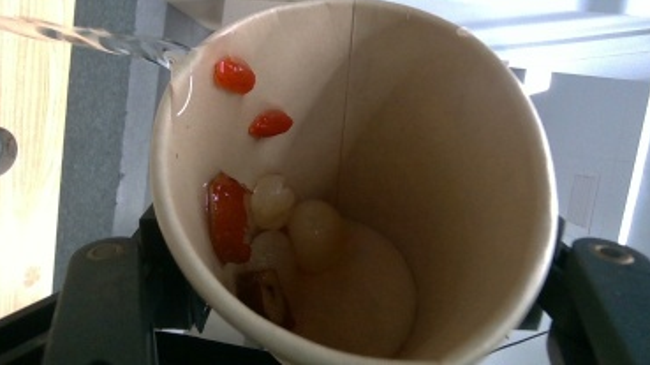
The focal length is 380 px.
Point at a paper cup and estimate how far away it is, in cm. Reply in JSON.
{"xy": [414, 143], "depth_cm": 12.3}
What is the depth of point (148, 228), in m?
0.08
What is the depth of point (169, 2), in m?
1.68
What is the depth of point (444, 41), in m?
0.10
